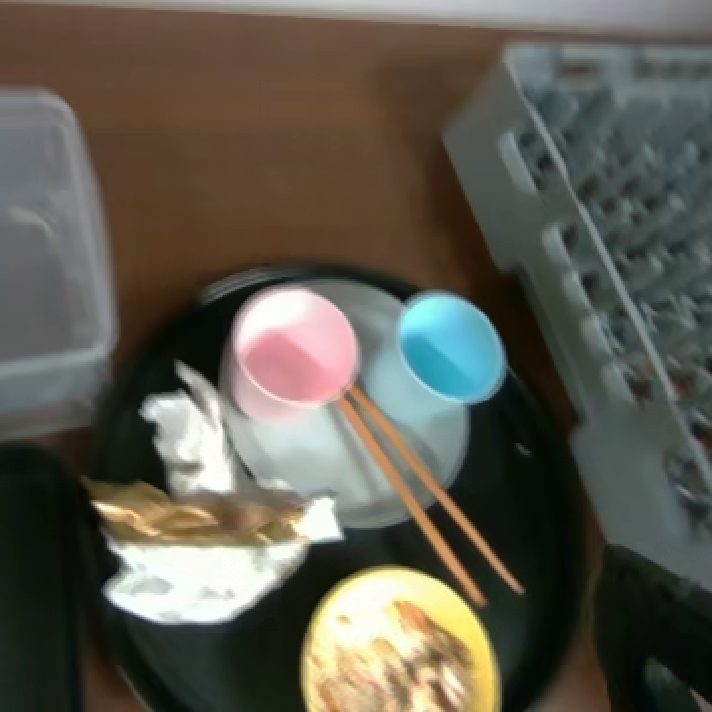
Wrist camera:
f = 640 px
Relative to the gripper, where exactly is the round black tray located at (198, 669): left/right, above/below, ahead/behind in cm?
5.1cm left, 27.3cm down and 19.7cm forward to get there.
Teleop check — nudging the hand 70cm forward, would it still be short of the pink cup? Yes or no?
no
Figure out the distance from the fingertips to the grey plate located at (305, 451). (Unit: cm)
36.7cm.
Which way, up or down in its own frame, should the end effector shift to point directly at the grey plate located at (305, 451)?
In the gripper's frame, the vertical direction toward the grey plate located at (305, 451) is down.
